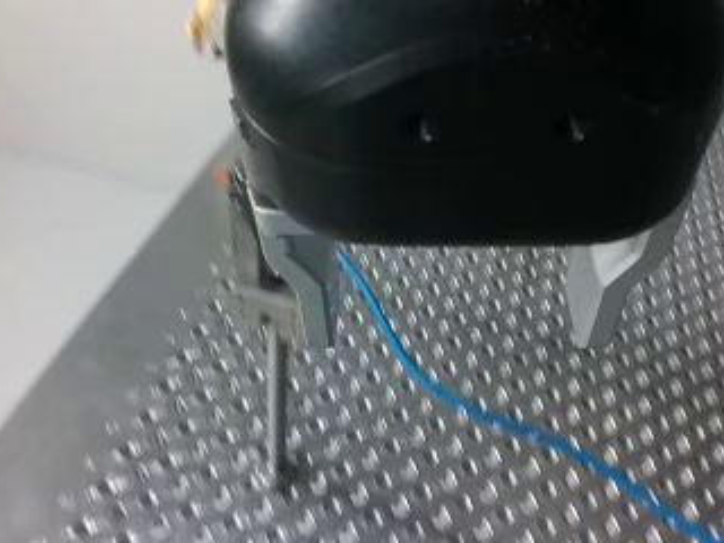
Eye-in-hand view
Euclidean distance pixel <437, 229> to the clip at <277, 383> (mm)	204
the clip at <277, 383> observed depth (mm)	284
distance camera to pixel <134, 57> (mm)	1354
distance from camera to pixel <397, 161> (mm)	83
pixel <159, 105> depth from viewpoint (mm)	1414
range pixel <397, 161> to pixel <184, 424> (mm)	294
